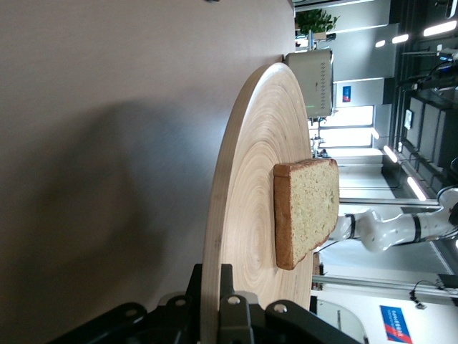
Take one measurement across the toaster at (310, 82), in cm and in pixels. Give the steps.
Actual size ~ 23.8 cm
Edge pixels: (307, 51), (314, 117)
Size in pixels = sqrt((314 - 307)**2 + (117 - 51)**2) = 66 px
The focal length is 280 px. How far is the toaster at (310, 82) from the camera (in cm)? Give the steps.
Distance from the camera = focal length * actual size / size in pixels = 280 * 23.8 / 66 = 101.0 cm
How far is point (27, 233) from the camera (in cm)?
12.7
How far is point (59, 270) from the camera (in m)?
0.142
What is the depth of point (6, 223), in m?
0.118
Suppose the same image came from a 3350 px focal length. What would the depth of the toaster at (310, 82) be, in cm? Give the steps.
Distance from the camera = focal length * actual size / size in pixels = 3350 * 23.8 / 66 = 1208.0 cm
